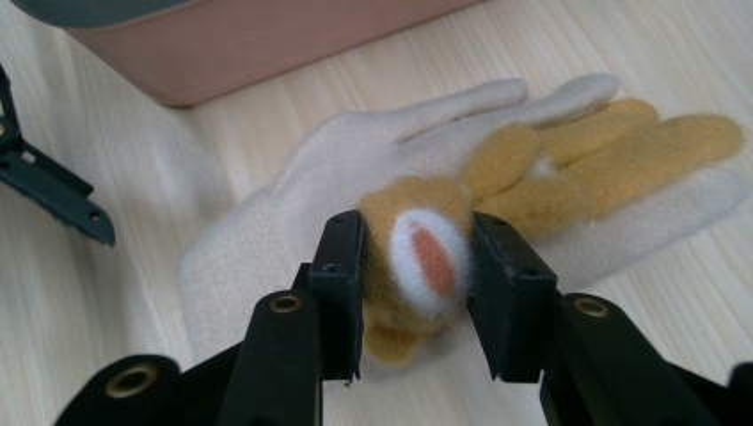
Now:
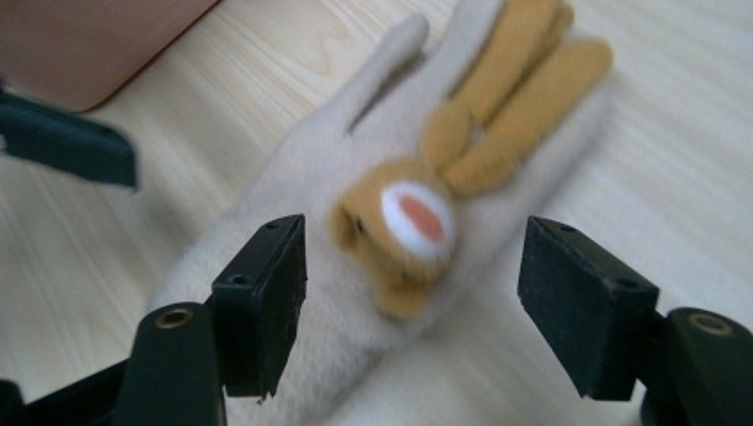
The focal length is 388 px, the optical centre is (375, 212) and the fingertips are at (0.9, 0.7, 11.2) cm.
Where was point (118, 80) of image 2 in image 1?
[218, 90]
